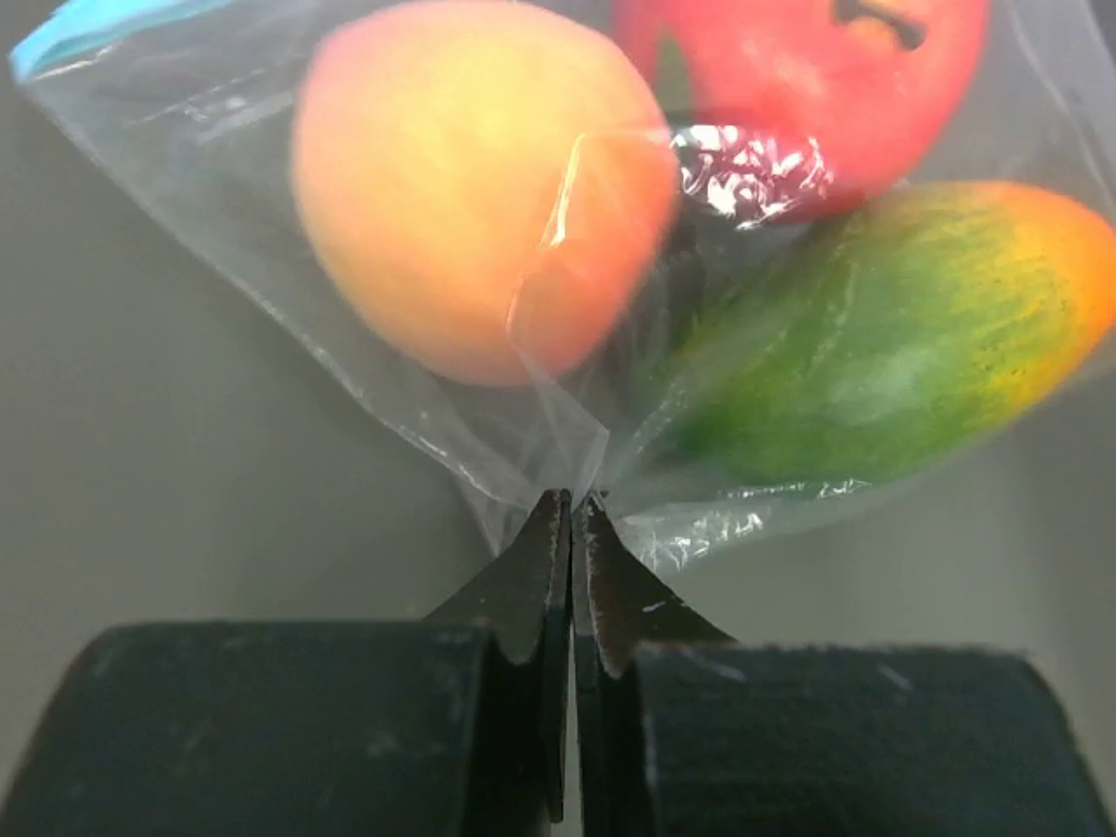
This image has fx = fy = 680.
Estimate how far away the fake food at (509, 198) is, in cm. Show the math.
Real span: about 6.8 cm
Opposite edges: (298, 108), (652, 260)
Span in the image = sqrt((652 - 298)^2 + (260 - 108)^2) = 385 px
Depth = focal length * real span / span in the image = 680 * 6.8 / 385 = 12.0 cm
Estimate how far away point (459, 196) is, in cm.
11.1
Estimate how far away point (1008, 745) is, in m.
0.03
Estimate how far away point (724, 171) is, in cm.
13.5
